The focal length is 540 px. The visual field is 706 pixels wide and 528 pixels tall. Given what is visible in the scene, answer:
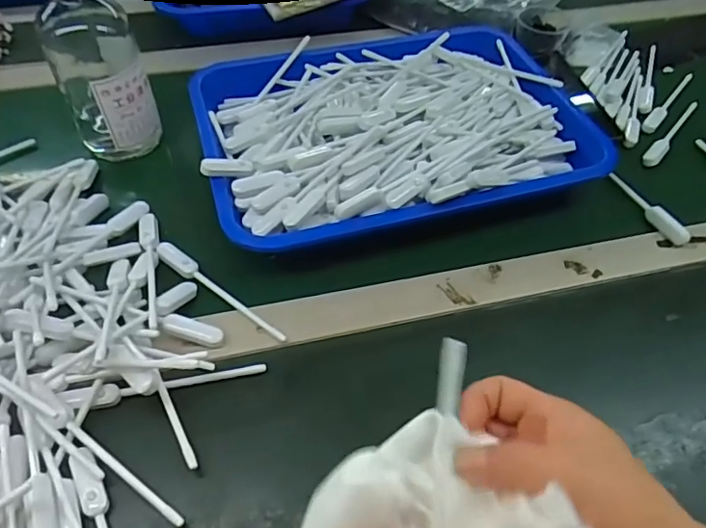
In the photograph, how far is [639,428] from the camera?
0.38 metres

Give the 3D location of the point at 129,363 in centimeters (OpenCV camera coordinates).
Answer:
(-14.3, 6.4, 34.8)

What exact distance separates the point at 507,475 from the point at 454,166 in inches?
11.21

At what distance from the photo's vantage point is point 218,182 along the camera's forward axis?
0.46 meters

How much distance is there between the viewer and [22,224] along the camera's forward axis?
0.45 m

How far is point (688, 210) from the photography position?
512mm

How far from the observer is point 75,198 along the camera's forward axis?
48.0 centimetres

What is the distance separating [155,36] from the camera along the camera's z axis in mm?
635

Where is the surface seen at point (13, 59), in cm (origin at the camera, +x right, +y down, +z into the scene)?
(-40.5, -24.5, 64.8)

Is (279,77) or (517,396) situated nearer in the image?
(517,396)

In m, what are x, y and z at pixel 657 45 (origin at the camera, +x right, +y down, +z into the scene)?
(0.395, -0.284, 0.705)

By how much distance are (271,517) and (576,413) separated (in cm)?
19.0

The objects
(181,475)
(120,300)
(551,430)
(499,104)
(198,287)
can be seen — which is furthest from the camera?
(499,104)

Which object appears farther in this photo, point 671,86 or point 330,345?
point 671,86

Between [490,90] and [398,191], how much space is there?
0.684 ft

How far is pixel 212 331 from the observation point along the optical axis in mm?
403

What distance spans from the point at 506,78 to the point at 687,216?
22.9 centimetres

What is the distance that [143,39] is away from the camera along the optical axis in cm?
62.5

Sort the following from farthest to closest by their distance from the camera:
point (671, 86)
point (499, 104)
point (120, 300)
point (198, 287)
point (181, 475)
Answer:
point (671, 86)
point (499, 104)
point (198, 287)
point (120, 300)
point (181, 475)

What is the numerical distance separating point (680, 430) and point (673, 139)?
0.35 meters

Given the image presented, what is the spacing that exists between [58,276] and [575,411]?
1.208 ft

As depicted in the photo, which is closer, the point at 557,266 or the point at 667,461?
the point at 667,461

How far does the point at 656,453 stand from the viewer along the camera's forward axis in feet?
1.21
